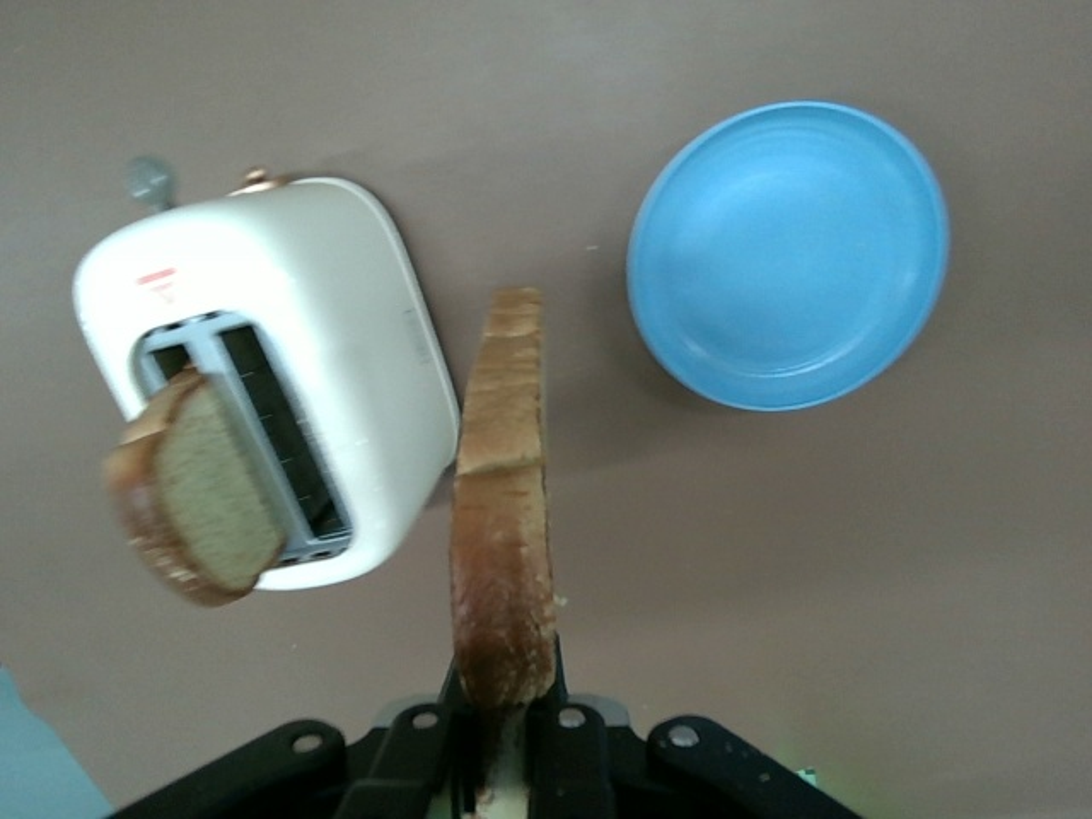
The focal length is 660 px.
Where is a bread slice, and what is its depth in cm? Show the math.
Position in the image: (195, 511)
Endpoints: (146, 406), (236, 598)
Apparent size = √((236 − 146)² + (598 − 406)²) = 212 px
Actual size ≈ 10.4 cm
Depth = focal length × actual size ÷ apparent size = 660 × 10.4 ÷ 212 = 32.4 cm
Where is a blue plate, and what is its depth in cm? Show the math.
Position in the image: (790, 238)
Endpoints: (628, 256), (946, 256)
Apparent size = 946 − 628 = 318 px
Actual size ≈ 20.0 cm
Depth = focal length × actual size ÷ apparent size = 660 × 20.0 ÷ 318 = 41.5 cm
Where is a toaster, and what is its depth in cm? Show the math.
Position in the image: (275, 289)
Endpoints: (208, 202), (358, 576)
Apparent size = √((358 − 208)² + (576 − 202)²) = 403 px
Actual size ≈ 21.5 cm
Depth = focal length × actual size ÷ apparent size = 660 × 21.5 ÷ 403 = 35.2 cm
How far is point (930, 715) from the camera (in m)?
0.591
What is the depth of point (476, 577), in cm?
11.4
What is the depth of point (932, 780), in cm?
62.2
